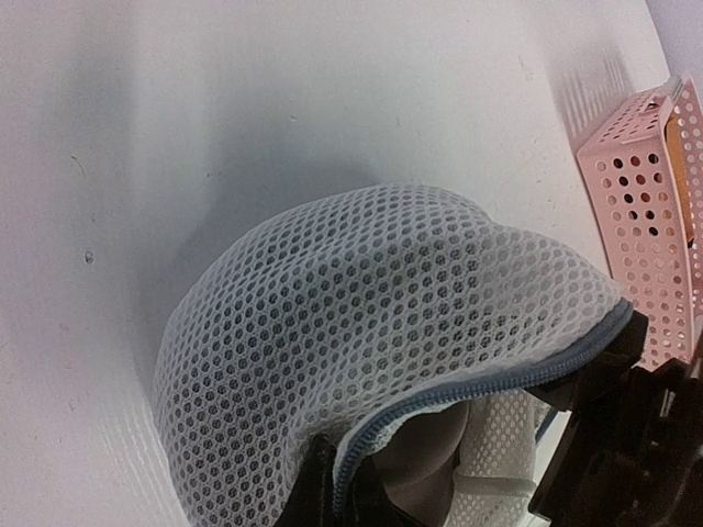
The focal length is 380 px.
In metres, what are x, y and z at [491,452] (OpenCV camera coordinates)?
(0.068, 0.088, 0.145)

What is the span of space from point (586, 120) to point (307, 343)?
315mm

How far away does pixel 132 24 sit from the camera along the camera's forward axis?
0.133m

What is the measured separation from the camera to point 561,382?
0.129m

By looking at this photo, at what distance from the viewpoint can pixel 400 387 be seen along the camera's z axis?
0.083m

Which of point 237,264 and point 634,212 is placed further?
point 634,212

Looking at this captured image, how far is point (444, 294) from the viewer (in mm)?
90

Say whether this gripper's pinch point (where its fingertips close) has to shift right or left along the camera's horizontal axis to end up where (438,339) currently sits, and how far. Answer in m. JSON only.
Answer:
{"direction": "right", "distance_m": 0.024}

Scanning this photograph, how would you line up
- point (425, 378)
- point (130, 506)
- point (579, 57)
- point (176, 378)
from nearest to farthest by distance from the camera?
1. point (425, 378)
2. point (176, 378)
3. point (130, 506)
4. point (579, 57)

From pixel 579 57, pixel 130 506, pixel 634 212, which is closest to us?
pixel 130 506

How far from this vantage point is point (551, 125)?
24.4 cm

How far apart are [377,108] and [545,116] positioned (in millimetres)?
149

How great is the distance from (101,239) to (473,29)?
25.4 centimetres

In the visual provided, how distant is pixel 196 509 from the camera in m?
0.092

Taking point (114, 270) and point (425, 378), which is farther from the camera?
point (114, 270)

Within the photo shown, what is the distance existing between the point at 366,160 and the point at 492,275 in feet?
0.361

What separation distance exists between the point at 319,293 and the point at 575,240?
245 millimetres

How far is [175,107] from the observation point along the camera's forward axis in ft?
0.474

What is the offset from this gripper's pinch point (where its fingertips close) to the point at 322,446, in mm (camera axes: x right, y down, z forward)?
(-4, -7, -10)

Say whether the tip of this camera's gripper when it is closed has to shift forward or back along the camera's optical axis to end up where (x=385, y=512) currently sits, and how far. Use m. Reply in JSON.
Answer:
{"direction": "back", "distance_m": 0.034}

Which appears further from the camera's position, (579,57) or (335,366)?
(579,57)

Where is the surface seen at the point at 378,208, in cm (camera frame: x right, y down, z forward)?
(1.1, -1.5, 11.2)

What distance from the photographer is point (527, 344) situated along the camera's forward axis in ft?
0.248

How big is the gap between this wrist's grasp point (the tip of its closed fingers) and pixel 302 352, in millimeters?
29

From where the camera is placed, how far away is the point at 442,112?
0.200 metres

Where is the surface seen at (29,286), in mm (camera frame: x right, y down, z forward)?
(-132, 12, 120)

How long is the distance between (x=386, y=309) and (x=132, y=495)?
156 millimetres
